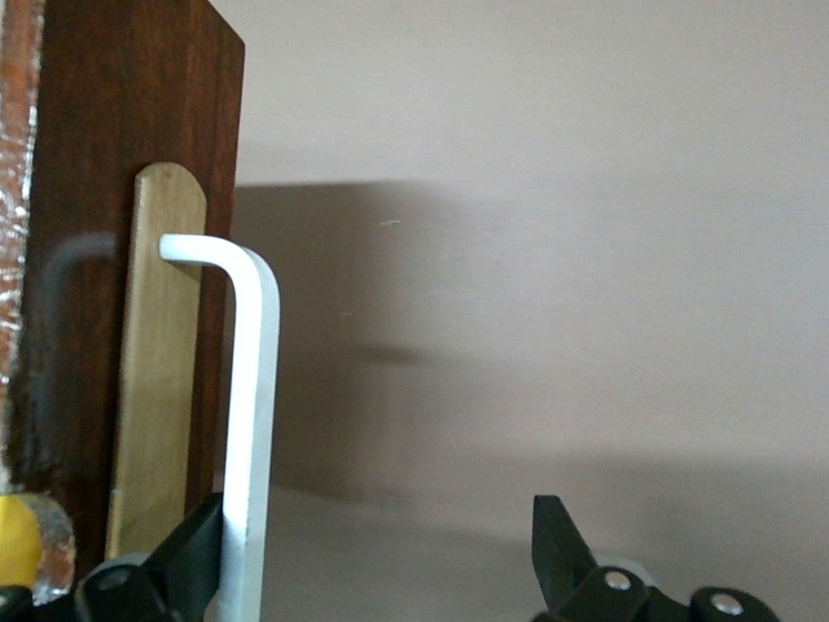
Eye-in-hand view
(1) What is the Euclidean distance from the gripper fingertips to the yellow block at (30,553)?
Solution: 9.5 cm
